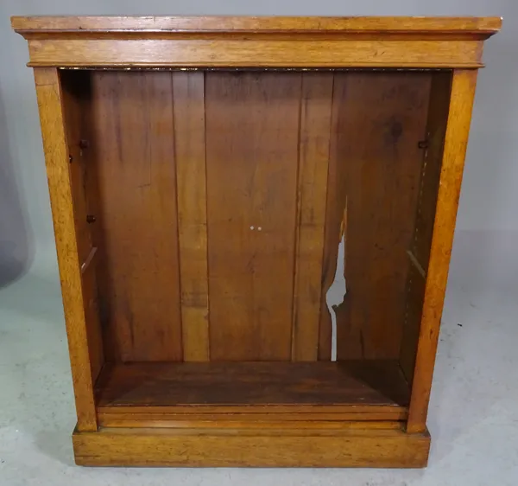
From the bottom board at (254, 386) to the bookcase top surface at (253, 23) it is 1.03 m.
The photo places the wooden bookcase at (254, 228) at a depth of 2.46 m.
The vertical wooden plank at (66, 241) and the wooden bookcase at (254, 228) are 0.59 m apart.
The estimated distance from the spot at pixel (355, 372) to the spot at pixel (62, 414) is 0.85 m.
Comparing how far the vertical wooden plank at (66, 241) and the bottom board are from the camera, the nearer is the vertical wooden plank.
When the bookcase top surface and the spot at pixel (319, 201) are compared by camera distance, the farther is the spot at pixel (319, 201).
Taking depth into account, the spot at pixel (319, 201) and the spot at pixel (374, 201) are 0.15 m apart.
